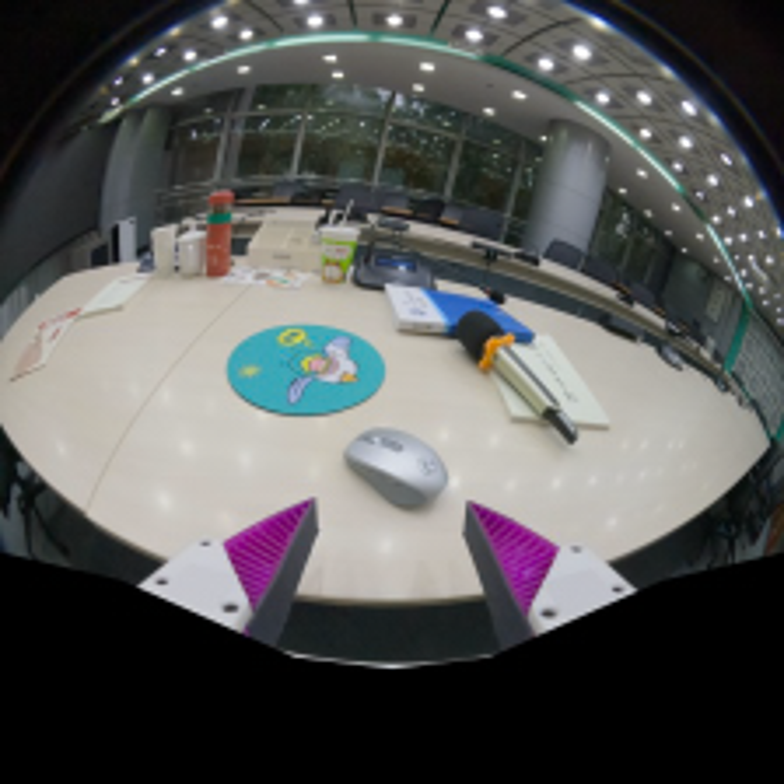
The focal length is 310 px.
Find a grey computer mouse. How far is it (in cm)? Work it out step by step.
Location: (397, 463)
Edges: (376, 491), (418, 440)
Size in the image = √((418 − 376)² + (491 − 440)²) = 66 px
Physical size ≈ 6.1 cm
Depth = focal length × physical size ÷ size in the image = 310 × 6.1 ÷ 66 = 28.7 cm
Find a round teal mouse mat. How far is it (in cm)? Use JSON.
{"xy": [309, 365], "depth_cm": 40.1}
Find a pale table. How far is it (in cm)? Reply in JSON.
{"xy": [141, 421], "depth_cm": 26.1}
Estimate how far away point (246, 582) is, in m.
0.08
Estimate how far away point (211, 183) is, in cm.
351.2
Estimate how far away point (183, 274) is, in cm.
63.0
